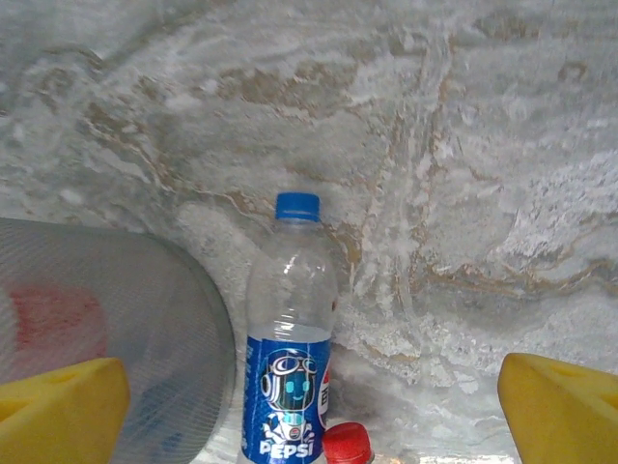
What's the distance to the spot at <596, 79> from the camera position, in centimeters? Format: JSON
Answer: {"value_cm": 22.6}
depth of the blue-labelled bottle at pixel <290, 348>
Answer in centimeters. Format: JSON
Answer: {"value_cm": 23.3}
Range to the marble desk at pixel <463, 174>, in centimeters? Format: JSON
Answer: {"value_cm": 25.1}
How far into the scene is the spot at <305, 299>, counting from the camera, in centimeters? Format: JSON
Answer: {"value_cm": 24.1}
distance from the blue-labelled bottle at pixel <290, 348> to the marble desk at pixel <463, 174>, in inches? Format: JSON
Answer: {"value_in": 6.3}
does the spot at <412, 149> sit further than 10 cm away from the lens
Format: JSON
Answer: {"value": true}
